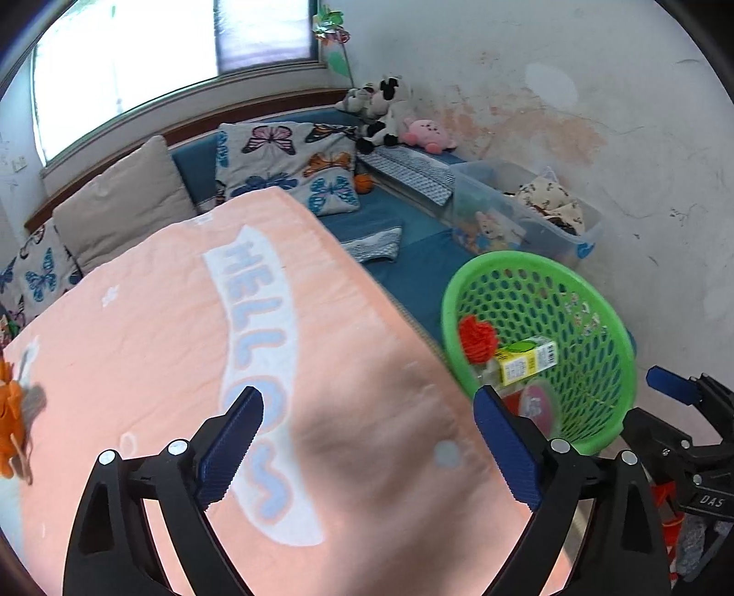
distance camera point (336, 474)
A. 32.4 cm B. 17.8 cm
B.
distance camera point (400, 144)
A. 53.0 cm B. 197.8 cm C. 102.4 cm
C.
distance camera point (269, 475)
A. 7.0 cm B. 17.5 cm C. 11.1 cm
B.
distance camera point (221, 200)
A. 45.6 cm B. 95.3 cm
B.
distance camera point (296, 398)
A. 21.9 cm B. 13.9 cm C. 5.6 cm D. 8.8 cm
A.
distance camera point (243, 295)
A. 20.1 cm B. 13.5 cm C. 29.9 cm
C.
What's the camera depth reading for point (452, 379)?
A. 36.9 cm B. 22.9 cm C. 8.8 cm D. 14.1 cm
B.
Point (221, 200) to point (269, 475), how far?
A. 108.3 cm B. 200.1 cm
A.
